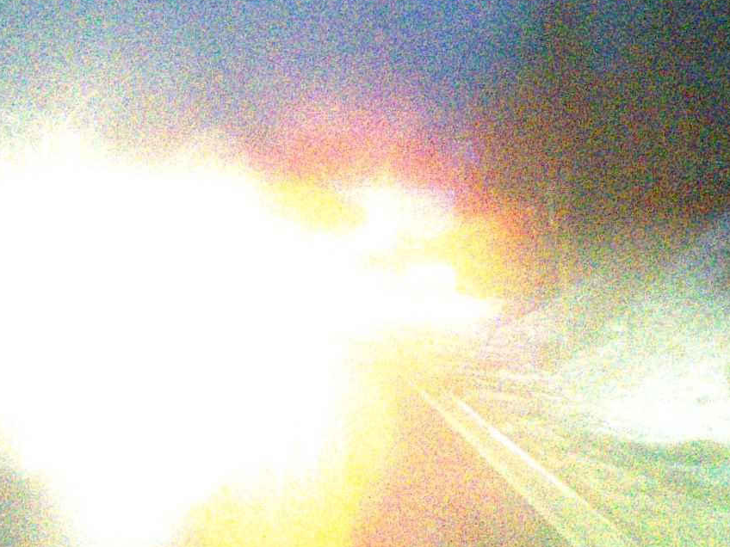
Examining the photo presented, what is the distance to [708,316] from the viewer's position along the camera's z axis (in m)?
18.9

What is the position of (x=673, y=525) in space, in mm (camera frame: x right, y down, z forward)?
(1767, 1374, 7993)

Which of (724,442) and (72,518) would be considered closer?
(72,518)

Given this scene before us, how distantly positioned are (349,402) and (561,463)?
21599 mm

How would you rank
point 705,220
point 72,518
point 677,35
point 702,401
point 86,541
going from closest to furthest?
point 86,541 < point 72,518 < point 702,401 < point 705,220 < point 677,35

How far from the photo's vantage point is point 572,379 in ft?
64.2

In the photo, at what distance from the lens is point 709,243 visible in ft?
70.1

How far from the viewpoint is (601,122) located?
2675 cm

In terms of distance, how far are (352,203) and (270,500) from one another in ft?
101

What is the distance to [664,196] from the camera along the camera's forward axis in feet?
77.7

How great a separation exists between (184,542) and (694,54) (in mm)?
17133

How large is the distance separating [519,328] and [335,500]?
909 inches

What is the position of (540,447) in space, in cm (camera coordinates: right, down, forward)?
(147, 139, 1165)

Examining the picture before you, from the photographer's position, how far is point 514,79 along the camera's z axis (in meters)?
59.1

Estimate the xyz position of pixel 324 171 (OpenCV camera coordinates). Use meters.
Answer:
(-1.15, -2.79, 39.94)

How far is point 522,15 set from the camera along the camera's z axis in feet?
194

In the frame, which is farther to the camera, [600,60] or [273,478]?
[600,60]

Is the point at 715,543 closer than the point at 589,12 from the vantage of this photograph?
Yes

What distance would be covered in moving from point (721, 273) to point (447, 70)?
12.6 meters

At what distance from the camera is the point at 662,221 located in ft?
81.0

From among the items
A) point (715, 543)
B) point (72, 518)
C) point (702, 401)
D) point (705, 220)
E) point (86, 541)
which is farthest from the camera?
point (705, 220)

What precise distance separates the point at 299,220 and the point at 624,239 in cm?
1300

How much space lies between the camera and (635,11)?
2695cm
